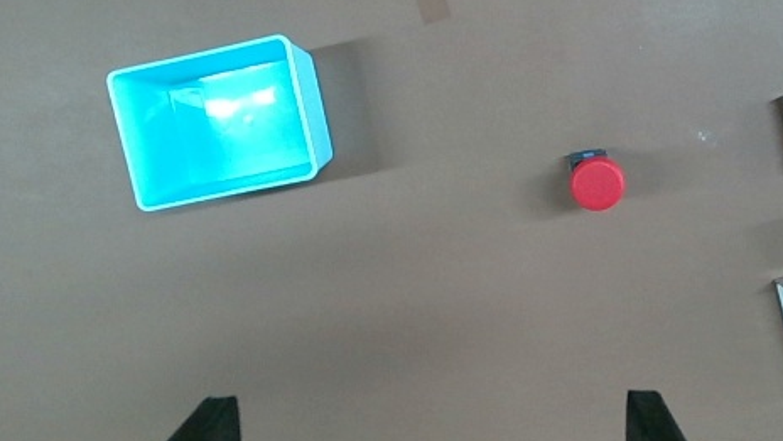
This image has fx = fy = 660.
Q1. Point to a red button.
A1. (596, 183)

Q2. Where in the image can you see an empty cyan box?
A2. (218, 120)

